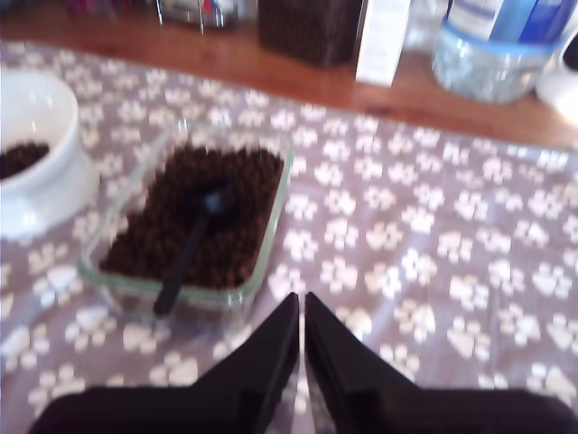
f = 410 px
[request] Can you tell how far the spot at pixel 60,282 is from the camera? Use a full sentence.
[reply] The spot at pixel 60,282 has a depth from the camera of 306 mm.
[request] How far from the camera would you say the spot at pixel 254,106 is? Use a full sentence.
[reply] Looking through the camera, the spot at pixel 254,106 is about 518 mm away.
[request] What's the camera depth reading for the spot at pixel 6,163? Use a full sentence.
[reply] Measured from the camera, the spot at pixel 6,163 is 348 mm away.
